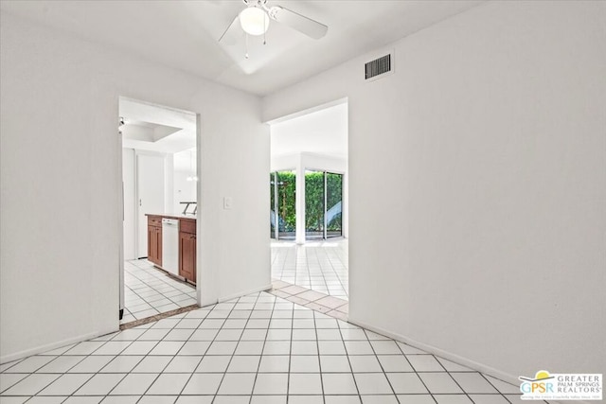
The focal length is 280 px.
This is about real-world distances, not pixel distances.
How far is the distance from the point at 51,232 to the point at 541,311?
3.36 m

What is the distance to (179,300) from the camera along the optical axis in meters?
3.17

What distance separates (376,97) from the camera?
7.85ft

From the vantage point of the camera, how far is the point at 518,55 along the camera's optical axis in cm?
169

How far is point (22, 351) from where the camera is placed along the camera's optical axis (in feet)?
6.47

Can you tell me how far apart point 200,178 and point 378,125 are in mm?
1876

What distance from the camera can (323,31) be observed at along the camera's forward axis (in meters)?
1.79

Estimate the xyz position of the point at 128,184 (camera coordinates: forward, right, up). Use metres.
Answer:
(5.20, -3.29, 0.34)

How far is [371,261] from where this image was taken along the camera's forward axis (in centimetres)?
245

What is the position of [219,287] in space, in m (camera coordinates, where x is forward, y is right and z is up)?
(3.09, -0.94, -0.96)

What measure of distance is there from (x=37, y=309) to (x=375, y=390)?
2.44 metres

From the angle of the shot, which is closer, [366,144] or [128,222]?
[366,144]

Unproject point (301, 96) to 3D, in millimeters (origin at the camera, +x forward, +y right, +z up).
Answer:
(3041, -16, 1159)

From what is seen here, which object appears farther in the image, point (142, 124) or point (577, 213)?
point (142, 124)

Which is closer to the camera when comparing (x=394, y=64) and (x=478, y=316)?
(x=478, y=316)

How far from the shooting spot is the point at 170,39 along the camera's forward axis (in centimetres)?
224

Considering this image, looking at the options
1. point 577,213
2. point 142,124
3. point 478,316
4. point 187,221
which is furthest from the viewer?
point 142,124

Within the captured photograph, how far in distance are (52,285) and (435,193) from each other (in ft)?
9.73

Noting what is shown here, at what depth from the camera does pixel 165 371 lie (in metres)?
1.84

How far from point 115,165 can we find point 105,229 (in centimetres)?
56

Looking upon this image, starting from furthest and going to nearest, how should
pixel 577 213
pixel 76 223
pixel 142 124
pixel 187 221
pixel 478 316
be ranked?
pixel 142 124 > pixel 187 221 > pixel 76 223 > pixel 478 316 > pixel 577 213

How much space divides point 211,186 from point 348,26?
201cm

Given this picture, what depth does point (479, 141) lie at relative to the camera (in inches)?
72.7
